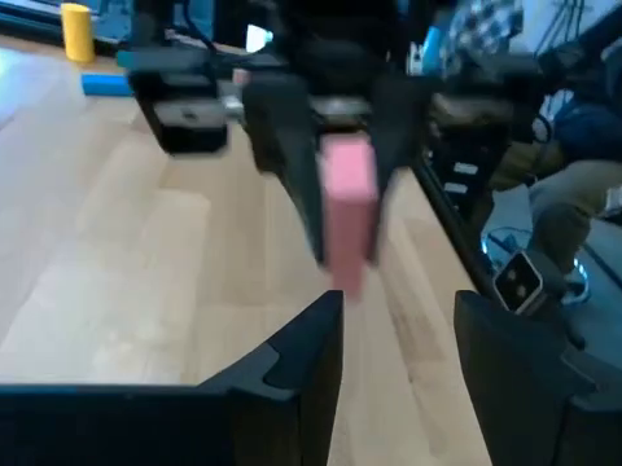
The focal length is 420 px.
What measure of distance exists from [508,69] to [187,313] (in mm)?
233

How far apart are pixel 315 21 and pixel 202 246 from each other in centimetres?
18.9

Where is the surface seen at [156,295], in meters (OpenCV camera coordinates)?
(-0.099, 0.041, 0.281)

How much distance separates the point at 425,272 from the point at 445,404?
0.418 ft

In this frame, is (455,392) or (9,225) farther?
(9,225)

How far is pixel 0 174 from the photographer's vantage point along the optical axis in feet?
1.132

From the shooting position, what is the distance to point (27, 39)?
56.6cm

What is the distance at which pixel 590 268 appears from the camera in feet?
6.222

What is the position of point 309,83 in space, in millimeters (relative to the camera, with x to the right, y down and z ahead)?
(0, -70, 199)

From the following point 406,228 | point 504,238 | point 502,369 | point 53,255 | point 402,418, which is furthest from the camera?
point 504,238

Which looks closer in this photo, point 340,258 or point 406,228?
point 340,258

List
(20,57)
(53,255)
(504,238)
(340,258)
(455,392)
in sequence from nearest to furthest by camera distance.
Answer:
(340,258) → (455,392) → (53,255) → (20,57) → (504,238)

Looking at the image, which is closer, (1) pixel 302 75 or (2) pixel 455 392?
(1) pixel 302 75

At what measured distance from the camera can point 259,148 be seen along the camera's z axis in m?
0.204

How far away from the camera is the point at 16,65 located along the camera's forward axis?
19.62 inches

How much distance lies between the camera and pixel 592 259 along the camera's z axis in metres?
1.974

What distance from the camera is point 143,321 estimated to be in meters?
0.263

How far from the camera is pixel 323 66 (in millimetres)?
196

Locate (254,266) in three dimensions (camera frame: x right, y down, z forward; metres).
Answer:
(-0.042, 0.025, 0.322)

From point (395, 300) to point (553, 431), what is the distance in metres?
0.267

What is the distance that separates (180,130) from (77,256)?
13.5cm

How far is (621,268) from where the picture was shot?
6.402ft

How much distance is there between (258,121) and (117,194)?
211 mm
